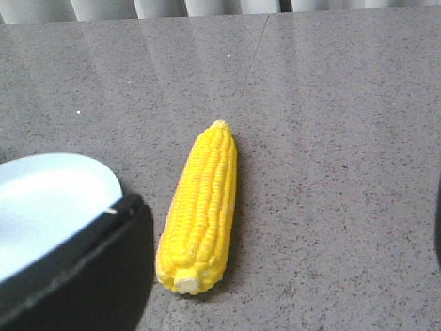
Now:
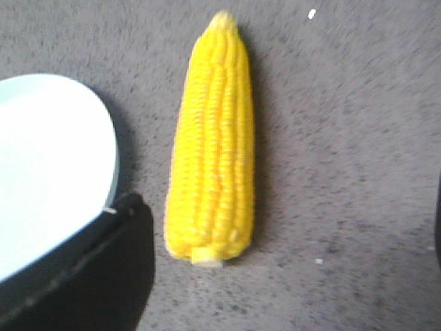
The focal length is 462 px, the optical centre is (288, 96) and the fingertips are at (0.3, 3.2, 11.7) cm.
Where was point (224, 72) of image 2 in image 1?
[219, 153]
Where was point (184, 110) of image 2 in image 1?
[185, 176]
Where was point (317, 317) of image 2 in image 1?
out of view
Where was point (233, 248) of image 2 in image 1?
[209, 277]
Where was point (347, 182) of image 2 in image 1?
[304, 244]
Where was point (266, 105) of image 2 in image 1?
[246, 189]
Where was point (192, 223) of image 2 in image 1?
[182, 245]
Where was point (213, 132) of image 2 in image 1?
[206, 188]
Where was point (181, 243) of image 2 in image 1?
[170, 262]
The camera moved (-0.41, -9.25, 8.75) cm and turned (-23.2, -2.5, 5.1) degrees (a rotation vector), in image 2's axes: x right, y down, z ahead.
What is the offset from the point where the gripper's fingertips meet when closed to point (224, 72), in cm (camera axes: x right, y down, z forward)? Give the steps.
Same point in image 1: (219, 153)
Lens distortion: small
Without the rotation = (219, 153) rotated by (23.2, 2.5, -5.1) degrees = (235, -32)
Parallax in y = -32 - 72 = -104 px
Pixels from centre = -32 - 96 = -128 px
Depth = (focal length · move down - pixels from centre · move ahead) / parallax = (462 · (-9.25) - (-128) · 8.75) / (-104) = (-4273.5 - (-1120)) / (-104) = -3153.5 / (-104) = 30.3 cm
Right of the camera = (x - centre x) · depth / focal length = (224 - 288) · 30.3 / 462 = -4.2 cm
Down from the camera = (y - centre y) · depth / focal length = (72 - 96) · 30.3 / 462 = -1.6 cm
From the fingertips = (right, down, depth) - fingertips = (-4.2, -1.6, 30.3) - (0.3, 3.2, 11.7) = (-4.5, -4.8, 18.6) cm
If I closed now, would that point be between the fingertips? no
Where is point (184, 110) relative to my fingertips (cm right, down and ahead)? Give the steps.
Same point in image 1: (185, 176)
Lens distortion: small
Without the rotation = (185, 176) rotated by (23.2, 2.5, -5.1) degrees = (204, -5)
Parallax in y = -5 - 110 = -115 px
Pixels from centre = -5 - 96 = -101 px
Depth = (focal length · move down - pixels from centre · move ahead) / parallax = (462 · (-9.25) - (-101) · 8.75) / (-115) = (-4273.5 - (-883.75)) / (-115) = -3389.75 / (-115) = 29.5 cm
Right of the camera = (x - centre x) · depth / focal length = (184 - 288) · 29.5 / 462 = -6.6 cm
Down from the camera = (y - centre y) · depth / focal length = (110 - 96) · 29.5 / 462 = 0.9 cm
From the fingertips = (right, down, depth) - fingertips = (-6.6, 0.9, 29.5) - (0.3, 3.2, 11.7) = (-6.9, -2.3, 17.8) cm
If I closed now, would that point be between the fingertips? no
